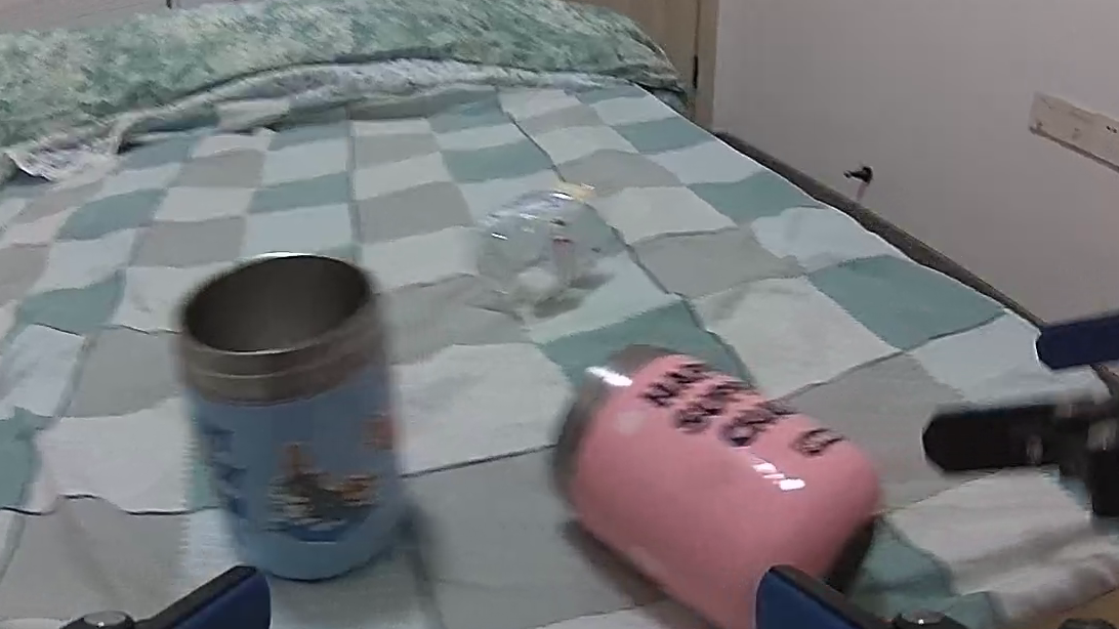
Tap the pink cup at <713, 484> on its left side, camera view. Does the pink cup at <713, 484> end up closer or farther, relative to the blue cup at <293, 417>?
farther
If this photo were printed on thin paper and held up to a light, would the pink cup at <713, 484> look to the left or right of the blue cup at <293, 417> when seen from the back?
left
